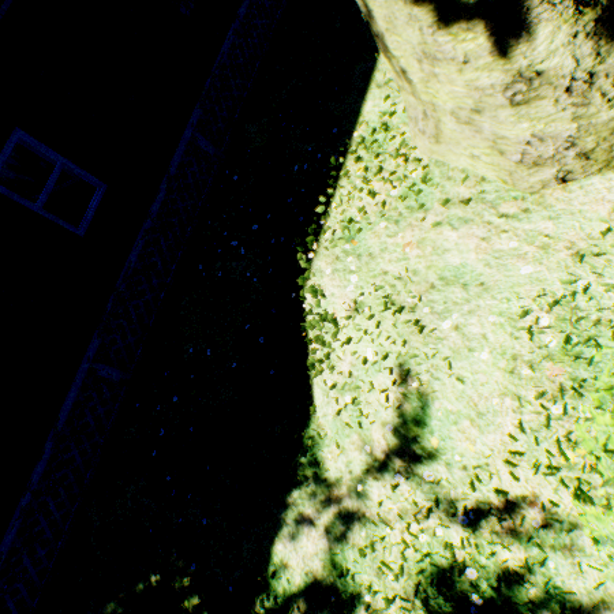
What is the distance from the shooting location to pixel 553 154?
3908 mm

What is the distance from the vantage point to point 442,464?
13.5 feet

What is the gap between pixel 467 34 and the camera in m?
3.55

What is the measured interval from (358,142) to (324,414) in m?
3.61

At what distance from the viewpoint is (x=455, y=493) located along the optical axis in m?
4.05

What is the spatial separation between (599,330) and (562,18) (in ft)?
7.45

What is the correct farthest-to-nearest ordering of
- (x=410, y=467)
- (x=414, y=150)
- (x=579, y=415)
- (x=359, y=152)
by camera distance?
(x=359, y=152)
(x=414, y=150)
(x=410, y=467)
(x=579, y=415)

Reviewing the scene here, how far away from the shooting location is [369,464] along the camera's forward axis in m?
4.63

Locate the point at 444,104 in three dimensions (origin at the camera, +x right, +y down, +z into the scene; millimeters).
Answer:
(1315, -1976, 4355)

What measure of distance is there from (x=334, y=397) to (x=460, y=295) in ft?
5.26

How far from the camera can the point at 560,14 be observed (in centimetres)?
323

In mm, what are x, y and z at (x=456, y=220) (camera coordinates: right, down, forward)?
(1508, -892, 4618)

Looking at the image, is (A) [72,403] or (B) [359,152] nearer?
(B) [359,152]

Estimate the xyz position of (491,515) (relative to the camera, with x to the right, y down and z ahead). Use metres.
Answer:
(1.51, 1.72, 3.81)

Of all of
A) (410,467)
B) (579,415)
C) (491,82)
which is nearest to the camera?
(579,415)

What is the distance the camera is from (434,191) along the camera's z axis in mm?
4936

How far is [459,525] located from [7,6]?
305 inches

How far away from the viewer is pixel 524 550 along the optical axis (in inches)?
142

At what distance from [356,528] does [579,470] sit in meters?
2.08

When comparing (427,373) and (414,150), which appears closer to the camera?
(427,373)

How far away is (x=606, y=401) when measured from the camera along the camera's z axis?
2202mm

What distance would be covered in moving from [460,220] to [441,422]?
201cm

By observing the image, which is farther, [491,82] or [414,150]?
[414,150]
